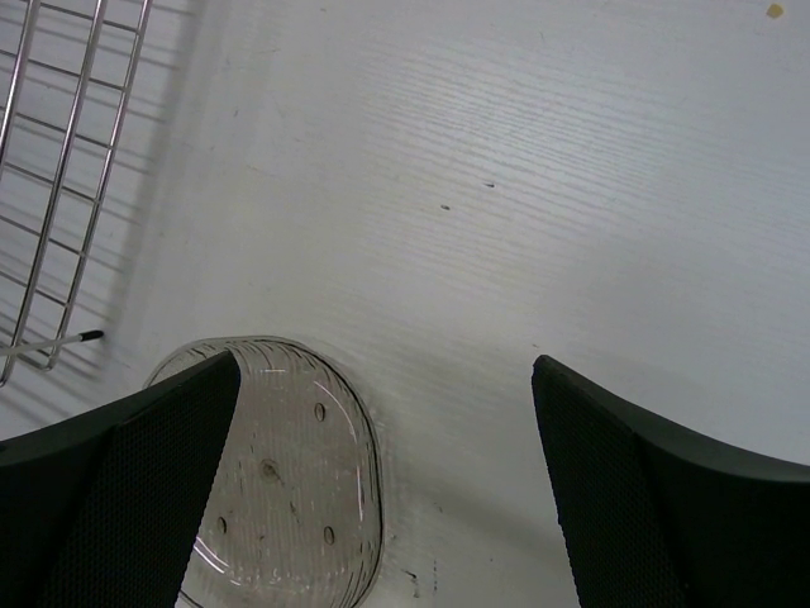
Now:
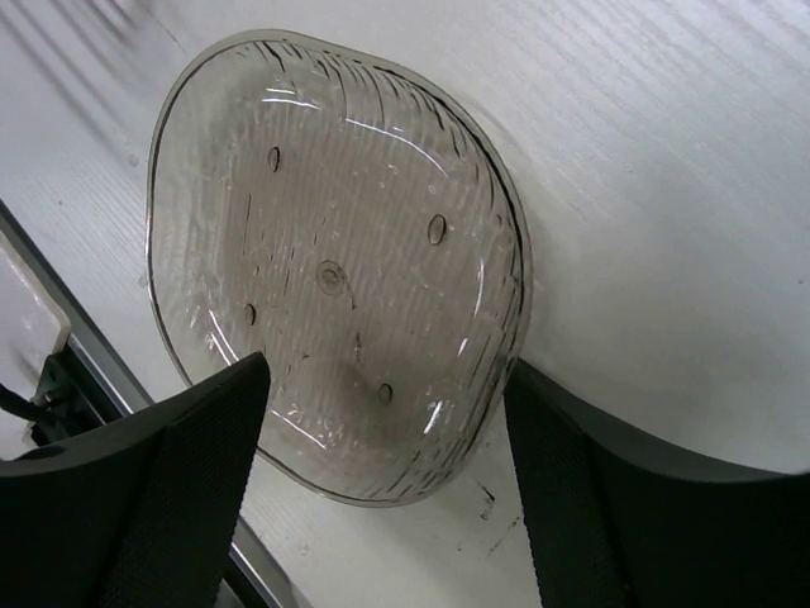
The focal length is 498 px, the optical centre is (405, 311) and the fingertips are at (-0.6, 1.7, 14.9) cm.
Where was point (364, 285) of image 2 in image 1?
[290, 465]
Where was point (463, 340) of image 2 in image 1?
[358, 473]
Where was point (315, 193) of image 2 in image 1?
[244, 421]
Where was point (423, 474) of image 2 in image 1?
[367, 575]
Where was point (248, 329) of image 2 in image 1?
[223, 538]
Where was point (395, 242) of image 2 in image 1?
[300, 429]
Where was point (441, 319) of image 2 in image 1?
[342, 465]
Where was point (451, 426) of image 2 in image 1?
[372, 536]
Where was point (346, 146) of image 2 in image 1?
[254, 386]
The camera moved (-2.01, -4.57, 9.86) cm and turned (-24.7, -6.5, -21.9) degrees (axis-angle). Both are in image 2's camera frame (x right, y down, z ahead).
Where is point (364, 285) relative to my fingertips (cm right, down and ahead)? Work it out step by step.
In image 1: (290, 465)
Lens distortion: small
With the camera's turn undone = (290, 465) rotated by (24.7, 6.5, 21.9) degrees = (343, 208)
Parallax in y = 208 - 285 = -77 px
Pixels from centre = 208 - 311 = -103 px
Depth = (focal length × move down - pixels from centre × move ahead) / parallax = (498 × (-4.57) - (-103) × 9.86) / (-77) = (-2275.86 - (-1015.58)) / (-77) = -1260.28 / (-77) = 16.4 cm
Right of the camera = (x - centre x) × depth / focal length = (364 - 405) × 16.4 / 498 = -1.4 cm
Down from the camera = (y - centre y) × depth / focal length = (285 - 311) × 16.4 / 498 = -0.9 cm
From the fingertips = (right, down, depth) - fingertips = (-1.4, -0.9, 16.4) - (-0.6, 1.7, 14.9) = (-0.8, -2.6, 1.5) cm
Between the fingers? no
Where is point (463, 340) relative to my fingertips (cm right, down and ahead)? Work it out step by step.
In image 1: (358, 473)
Lens distortion: small
With the camera's turn undone = (358, 473) rotated by (24.7, 6.5, 21.9) degrees = (400, 240)
Parallax in y = 240 - 340 = -100 px
Pixels from centre = 240 - 311 = -71 px
Depth = (focal length × move down - pixels from centre × move ahead) / parallax = (498 × (-4.57) - (-71) × 9.86) / (-100) = (-2275.86 - (-700.06)) / (-100) = -1575.8 / (-100) = 15.8 cm
Right of the camera = (x - centre x) × depth / focal length = (463 - 405) × 15.8 / 498 = 1.8 cm
Down from the camera = (y - centre y) × depth / focal length = (340 - 311) × 15.8 / 498 = 0.9 cm
From the fingertips = (right, down, depth) - fingertips = (1.8, 0.9, 15.8) - (-0.6, 1.7, 14.9) = (2.4, -0.8, 0.9) cm
Between the fingers? maybe
